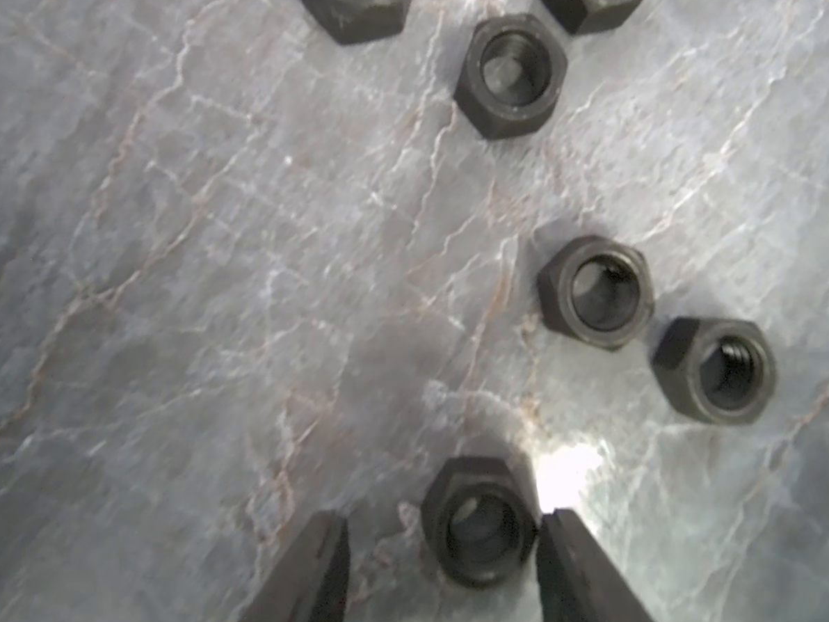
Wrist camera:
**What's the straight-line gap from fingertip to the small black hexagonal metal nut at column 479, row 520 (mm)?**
roughly 10 mm

